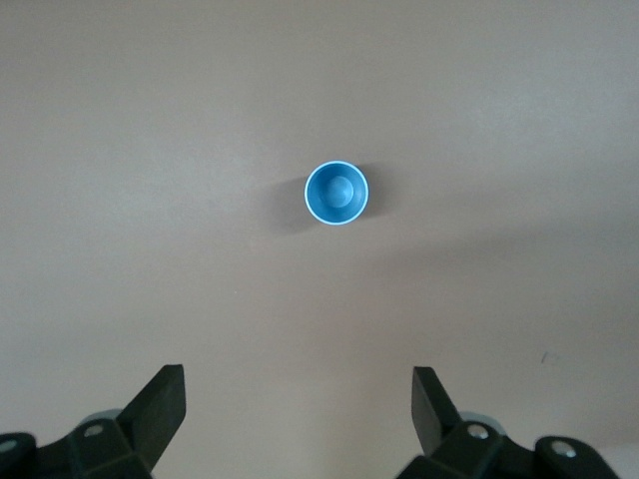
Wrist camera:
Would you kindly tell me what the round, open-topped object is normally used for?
It is normally used for holding drinks.

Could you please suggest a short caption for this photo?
Blue cup between gripper fingers

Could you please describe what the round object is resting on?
The blue cup is resting on a plain, light greyish surface.

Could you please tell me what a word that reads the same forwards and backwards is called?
A palindrome

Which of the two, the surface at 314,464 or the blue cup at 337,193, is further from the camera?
surface at 314,464

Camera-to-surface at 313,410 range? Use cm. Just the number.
63.1

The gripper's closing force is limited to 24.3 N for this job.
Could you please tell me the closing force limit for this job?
The closing force is limited to 24.3 N.

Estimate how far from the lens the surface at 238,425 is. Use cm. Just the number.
63.7

